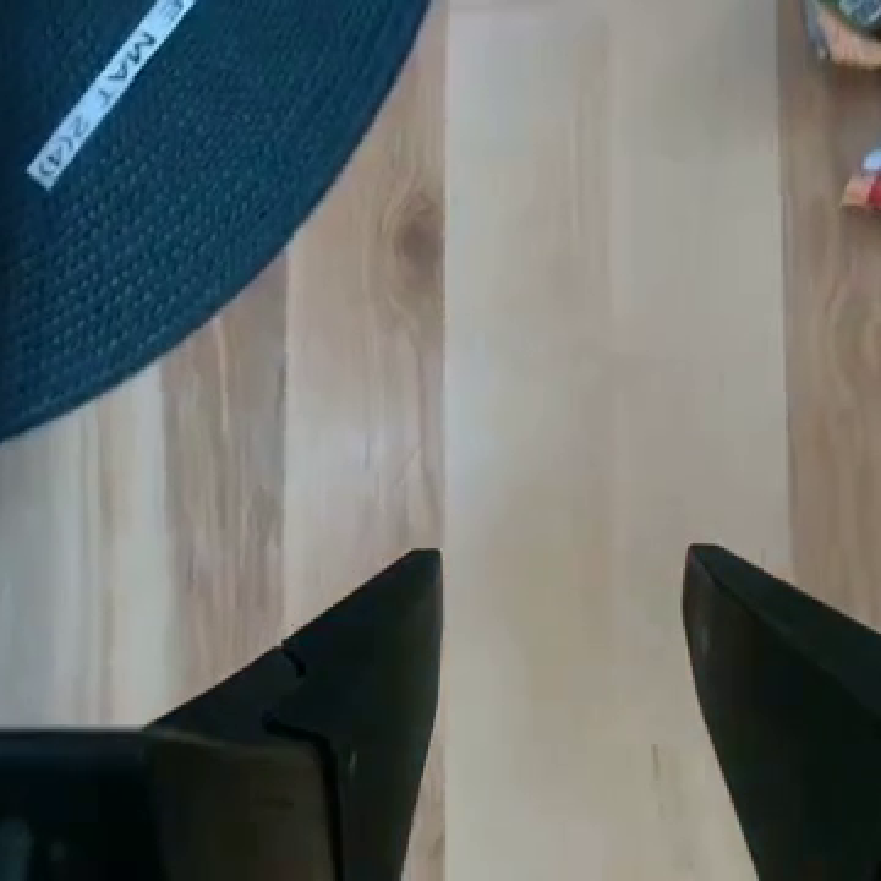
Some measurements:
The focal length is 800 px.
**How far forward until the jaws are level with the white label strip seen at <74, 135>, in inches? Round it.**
Estimated 6 in.

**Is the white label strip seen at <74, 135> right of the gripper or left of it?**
Left, that's it.

